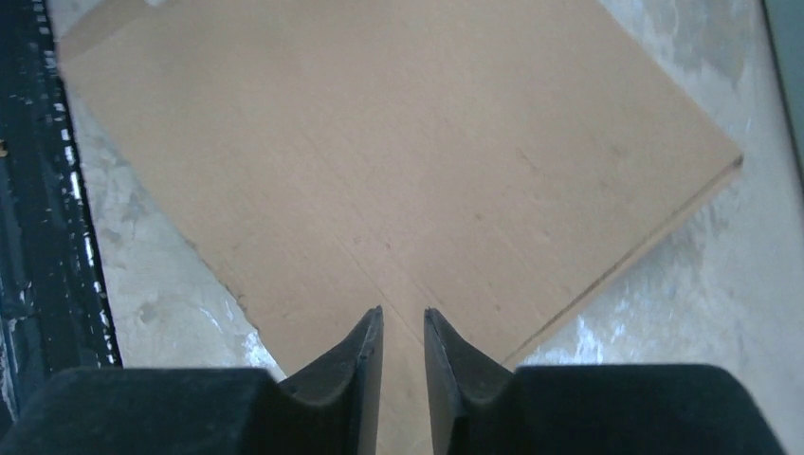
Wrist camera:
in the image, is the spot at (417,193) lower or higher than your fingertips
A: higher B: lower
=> A
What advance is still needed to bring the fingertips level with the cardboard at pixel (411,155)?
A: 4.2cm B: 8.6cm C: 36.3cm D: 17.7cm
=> B
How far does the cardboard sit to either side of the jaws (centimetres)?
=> 0.3cm right
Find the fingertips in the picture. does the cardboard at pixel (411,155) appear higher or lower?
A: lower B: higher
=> B
